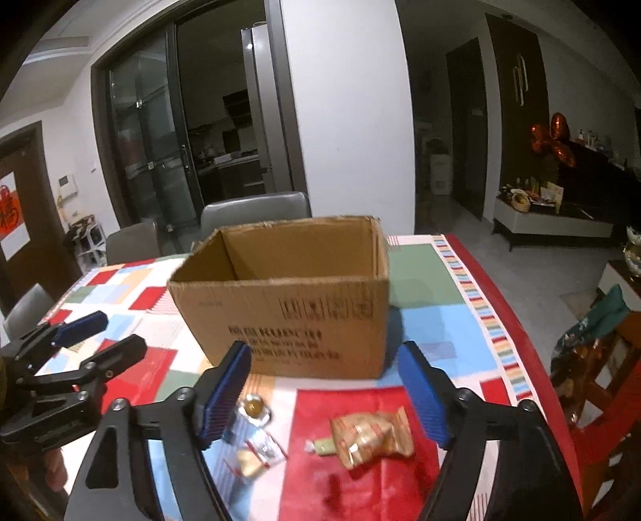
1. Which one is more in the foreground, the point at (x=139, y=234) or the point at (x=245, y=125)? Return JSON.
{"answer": "point at (x=139, y=234)"}
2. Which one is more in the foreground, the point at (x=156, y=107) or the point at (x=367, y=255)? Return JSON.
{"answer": "point at (x=367, y=255)"}
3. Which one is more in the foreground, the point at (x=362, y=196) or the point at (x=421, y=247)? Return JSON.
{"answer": "point at (x=421, y=247)"}
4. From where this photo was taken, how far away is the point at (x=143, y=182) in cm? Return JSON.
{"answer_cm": 137}
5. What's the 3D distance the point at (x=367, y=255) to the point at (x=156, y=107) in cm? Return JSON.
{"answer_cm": 176}
